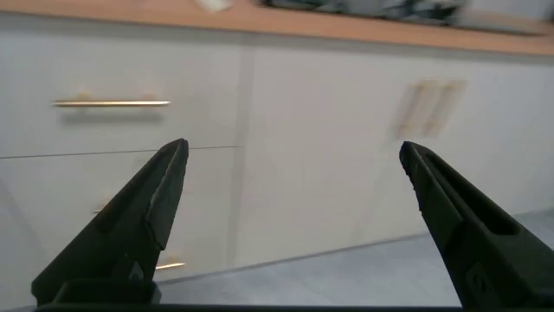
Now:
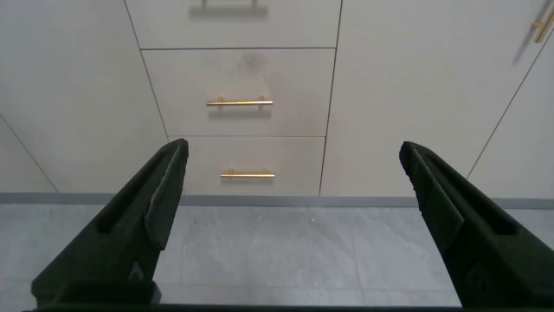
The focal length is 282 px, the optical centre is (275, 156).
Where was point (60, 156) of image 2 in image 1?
out of view
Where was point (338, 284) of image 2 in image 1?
out of view
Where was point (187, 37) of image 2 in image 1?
[66, 160]
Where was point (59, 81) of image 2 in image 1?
out of view
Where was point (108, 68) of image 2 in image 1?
out of view
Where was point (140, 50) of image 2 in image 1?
out of view
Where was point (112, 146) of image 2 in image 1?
out of view
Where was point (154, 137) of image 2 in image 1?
[20, 264]
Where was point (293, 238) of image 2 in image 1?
out of view
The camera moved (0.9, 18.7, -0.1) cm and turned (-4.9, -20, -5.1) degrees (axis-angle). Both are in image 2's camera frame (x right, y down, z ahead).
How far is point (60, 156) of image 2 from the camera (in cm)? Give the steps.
Match in image 1: out of view, so can't triangulate
Depth ~ 84.8 cm
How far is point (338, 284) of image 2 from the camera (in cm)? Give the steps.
Match in image 1: out of view, so can't triangulate
Depth ~ 75.9 cm
